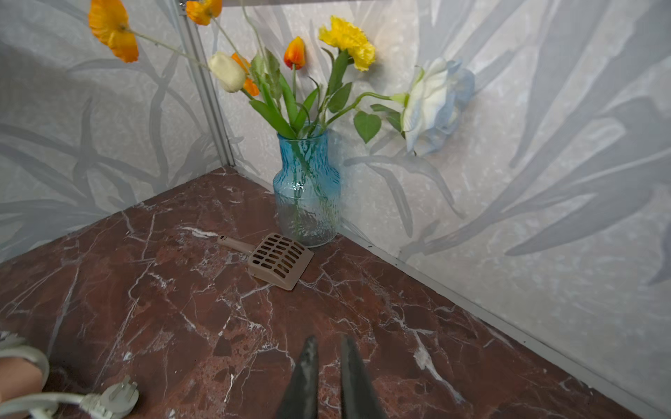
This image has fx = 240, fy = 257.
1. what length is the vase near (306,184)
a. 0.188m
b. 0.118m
a.
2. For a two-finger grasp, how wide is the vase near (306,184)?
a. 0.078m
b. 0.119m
b.
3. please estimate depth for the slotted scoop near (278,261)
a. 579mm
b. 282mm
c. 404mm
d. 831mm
c.
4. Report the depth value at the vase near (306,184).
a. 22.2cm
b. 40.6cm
b.
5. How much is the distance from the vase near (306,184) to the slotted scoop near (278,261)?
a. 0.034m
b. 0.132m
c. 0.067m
b.
